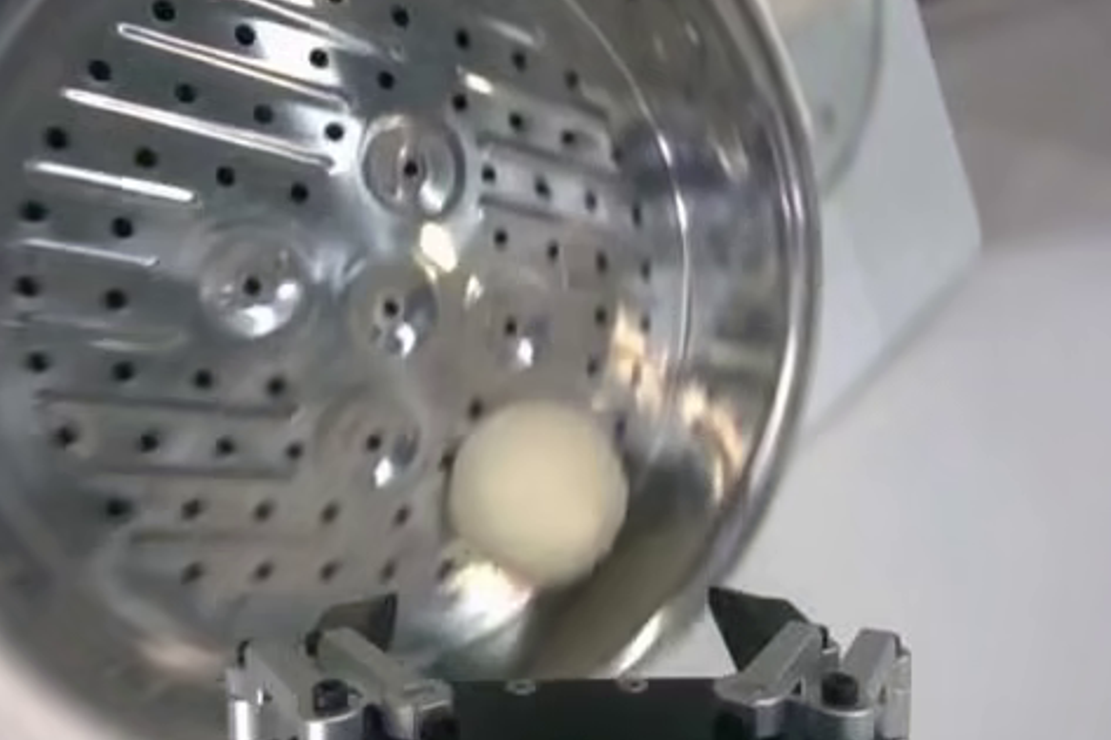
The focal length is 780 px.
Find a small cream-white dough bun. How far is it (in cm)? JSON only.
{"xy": [541, 478], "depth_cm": 29.1}
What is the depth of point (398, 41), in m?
0.281
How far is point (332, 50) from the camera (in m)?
0.270
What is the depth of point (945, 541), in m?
0.490
